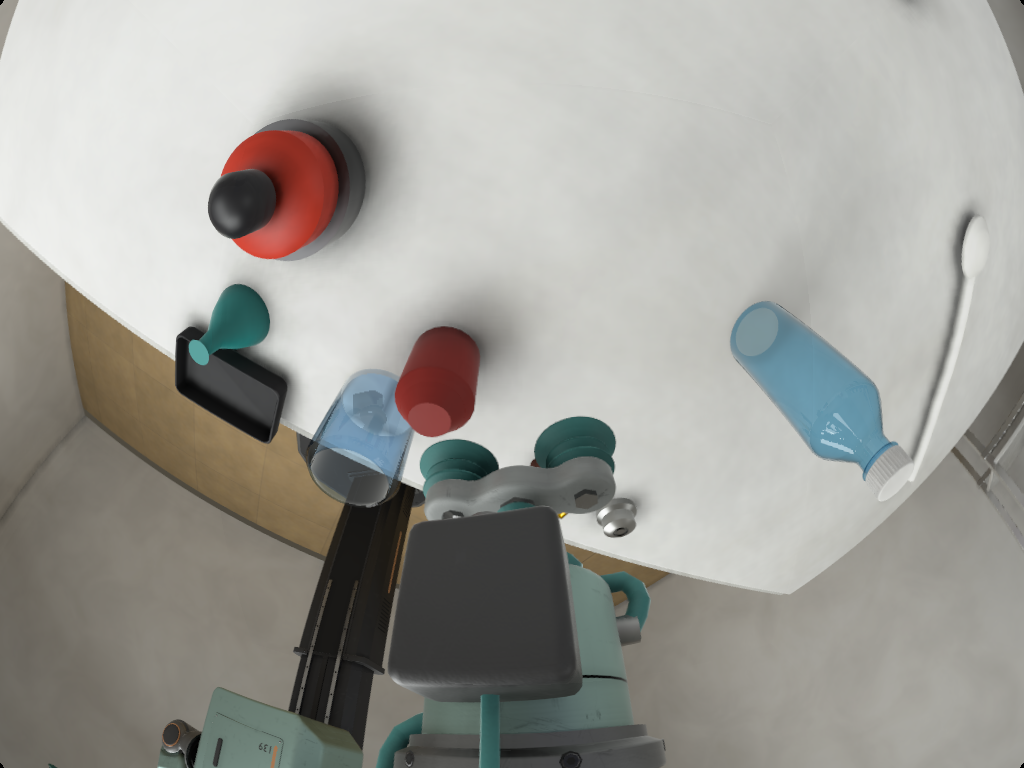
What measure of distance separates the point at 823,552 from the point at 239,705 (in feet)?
4.006

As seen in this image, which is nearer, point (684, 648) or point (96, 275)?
point (96, 275)

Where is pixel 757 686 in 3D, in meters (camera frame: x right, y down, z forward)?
(1.253, 1.544, 1.235)

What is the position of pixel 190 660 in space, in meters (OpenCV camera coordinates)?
(-1.664, 1.431, 1.104)

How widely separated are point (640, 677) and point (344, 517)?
85.18 inches

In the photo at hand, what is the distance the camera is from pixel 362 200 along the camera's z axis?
0.235 metres

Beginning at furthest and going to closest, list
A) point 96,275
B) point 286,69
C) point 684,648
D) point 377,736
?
point 684,648
point 377,736
point 96,275
point 286,69

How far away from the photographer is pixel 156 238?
23.0cm

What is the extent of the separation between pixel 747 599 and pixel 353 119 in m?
2.420

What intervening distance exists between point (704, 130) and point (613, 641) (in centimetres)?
29.8

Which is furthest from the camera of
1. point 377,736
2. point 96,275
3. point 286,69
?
point 377,736

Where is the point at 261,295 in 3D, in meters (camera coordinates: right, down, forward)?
(-0.212, -0.075, 0.271)

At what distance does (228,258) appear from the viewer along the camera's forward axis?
0.250 metres

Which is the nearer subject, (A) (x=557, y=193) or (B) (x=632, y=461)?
(A) (x=557, y=193)

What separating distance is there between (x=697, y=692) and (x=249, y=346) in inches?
98.75

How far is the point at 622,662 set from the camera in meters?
0.074

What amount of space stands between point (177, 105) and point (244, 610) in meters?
2.373

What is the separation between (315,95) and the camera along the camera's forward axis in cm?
18.9

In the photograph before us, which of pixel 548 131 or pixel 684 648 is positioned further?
pixel 684 648

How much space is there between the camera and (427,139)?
0.708 ft

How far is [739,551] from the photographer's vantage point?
50.7cm

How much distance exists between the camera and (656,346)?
0.999ft

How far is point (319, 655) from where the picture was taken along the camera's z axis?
695mm
